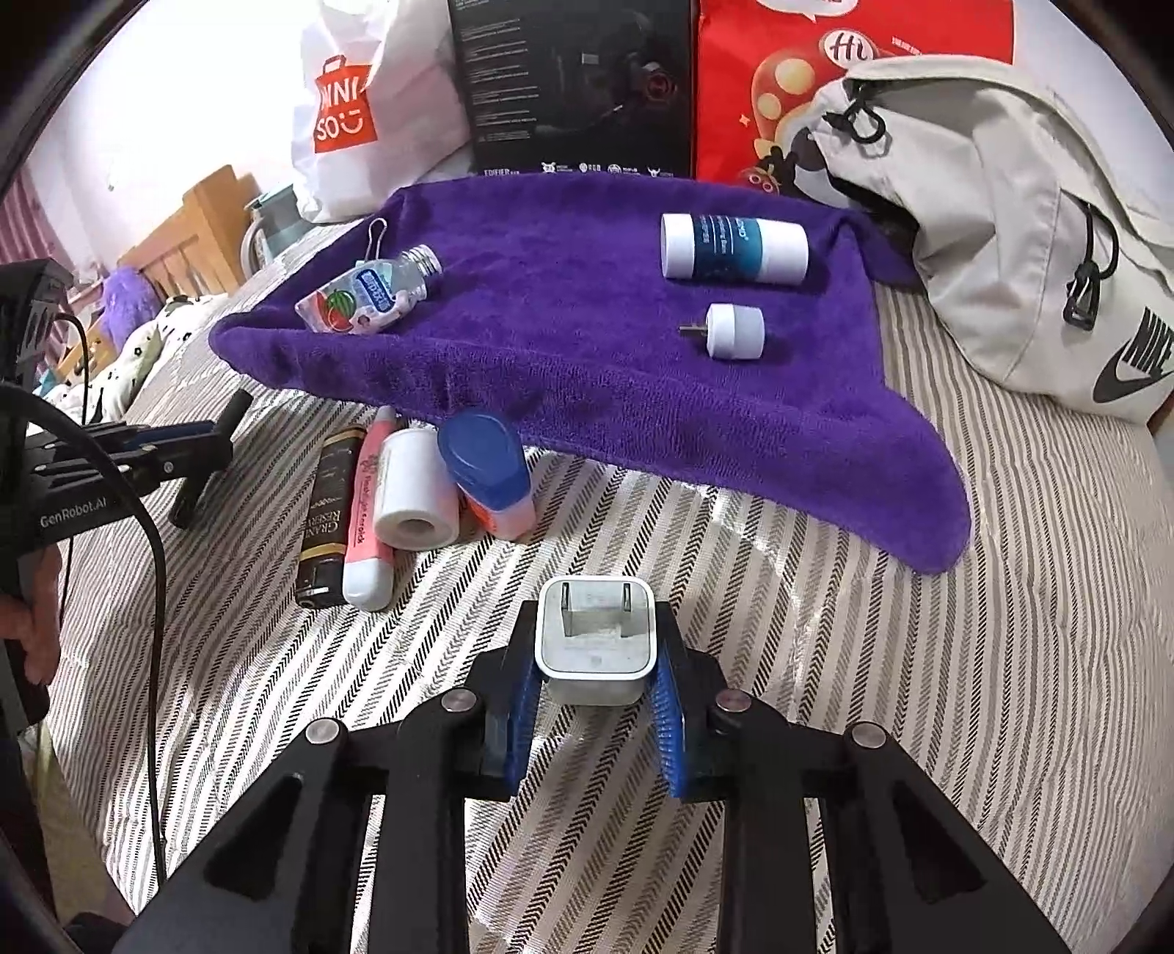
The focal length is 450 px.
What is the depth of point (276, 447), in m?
0.185
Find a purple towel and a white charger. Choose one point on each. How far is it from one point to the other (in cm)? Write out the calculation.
Purple towel: pixel (552, 319), depth ≈ 20.6 cm
White charger: pixel (596, 624), depth ≈ 10.0 cm
Difference across the image ≈ 11.7 cm
Depth difference = 20.6 − 10.0 = 10.6 cm
Distance = √(difference across the image² + depth difference²) = √(11.7² + 10.6²) = 15.8 cm
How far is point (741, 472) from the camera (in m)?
0.137
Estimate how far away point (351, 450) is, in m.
0.163
